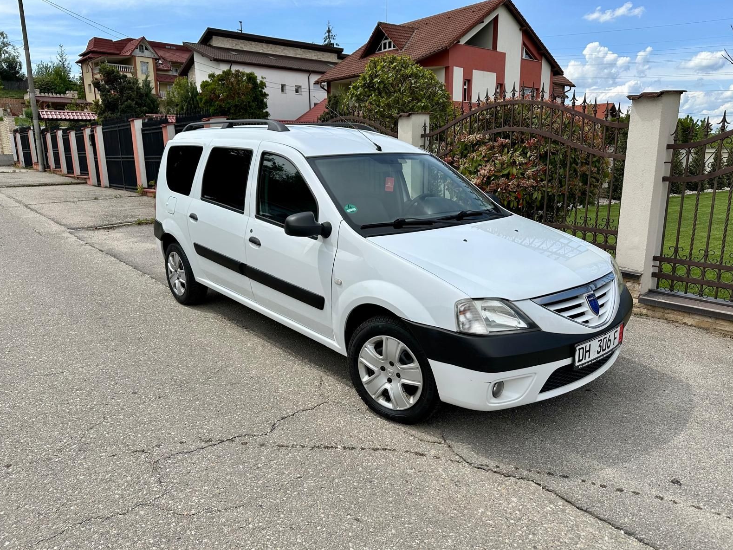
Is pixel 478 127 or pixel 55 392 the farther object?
pixel 478 127

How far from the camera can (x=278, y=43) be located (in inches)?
2109

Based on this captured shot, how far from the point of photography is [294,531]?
262 centimetres

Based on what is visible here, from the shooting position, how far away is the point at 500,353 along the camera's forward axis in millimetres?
3022

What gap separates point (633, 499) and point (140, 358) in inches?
148

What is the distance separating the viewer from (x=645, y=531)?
8.62 feet

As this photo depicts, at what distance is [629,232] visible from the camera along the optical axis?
5790mm

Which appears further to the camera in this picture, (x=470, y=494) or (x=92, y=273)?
(x=92, y=273)

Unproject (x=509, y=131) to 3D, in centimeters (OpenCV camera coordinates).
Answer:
(177, -179, 699)

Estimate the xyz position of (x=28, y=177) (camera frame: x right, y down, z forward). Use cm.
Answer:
(-1457, -422, 2425)

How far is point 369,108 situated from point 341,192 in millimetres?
7939

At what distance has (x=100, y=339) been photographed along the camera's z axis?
16.8ft

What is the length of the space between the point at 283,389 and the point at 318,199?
1.40 metres

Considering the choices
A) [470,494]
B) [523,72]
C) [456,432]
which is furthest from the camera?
[523,72]

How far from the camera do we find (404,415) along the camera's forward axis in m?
3.49

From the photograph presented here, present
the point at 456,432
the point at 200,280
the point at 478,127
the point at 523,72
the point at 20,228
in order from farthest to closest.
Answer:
1. the point at 523,72
2. the point at 20,228
3. the point at 478,127
4. the point at 200,280
5. the point at 456,432

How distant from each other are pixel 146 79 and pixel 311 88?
1471 centimetres

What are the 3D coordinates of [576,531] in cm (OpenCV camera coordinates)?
(98, 120, 262)

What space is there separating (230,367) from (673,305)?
4.26 meters

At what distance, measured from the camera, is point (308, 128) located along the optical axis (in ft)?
16.2

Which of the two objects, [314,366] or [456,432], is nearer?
[456,432]

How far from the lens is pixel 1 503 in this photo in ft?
9.36

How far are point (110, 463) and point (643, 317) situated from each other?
503 cm
